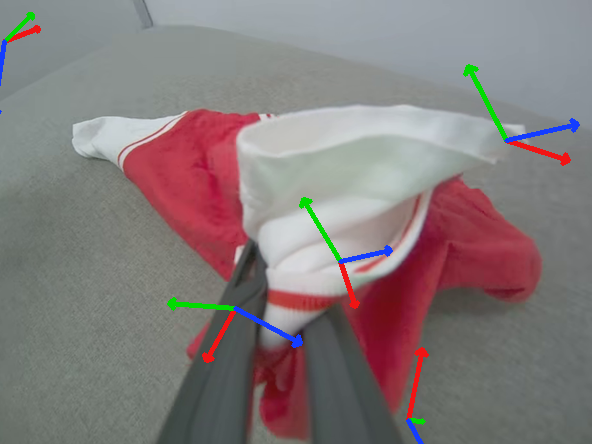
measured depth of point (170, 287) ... 21.5 centimeters
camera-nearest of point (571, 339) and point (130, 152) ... point (571, 339)
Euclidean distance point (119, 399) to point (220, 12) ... 80.2 centimeters
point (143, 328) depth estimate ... 20.3 centimeters
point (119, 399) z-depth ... 18.3 centimeters
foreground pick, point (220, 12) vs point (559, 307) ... point (559, 307)
